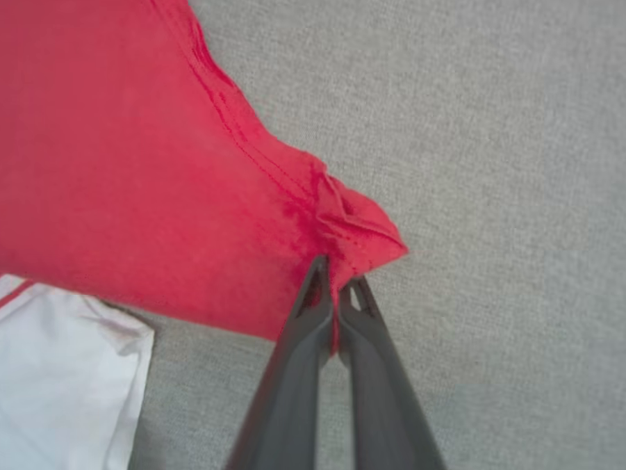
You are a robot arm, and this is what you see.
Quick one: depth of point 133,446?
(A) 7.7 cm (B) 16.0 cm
(B)
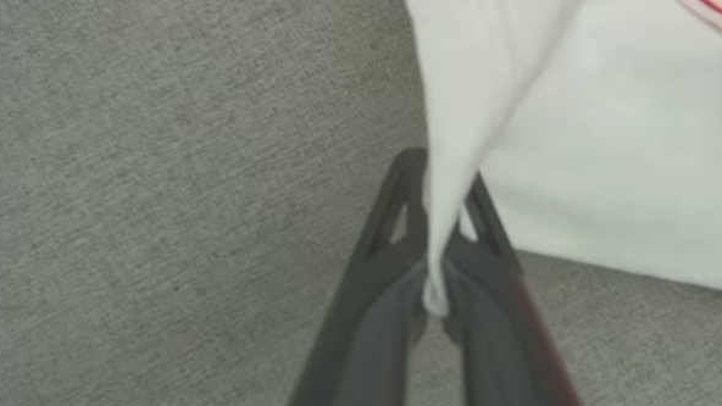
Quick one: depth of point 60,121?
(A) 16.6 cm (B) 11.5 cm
(A)
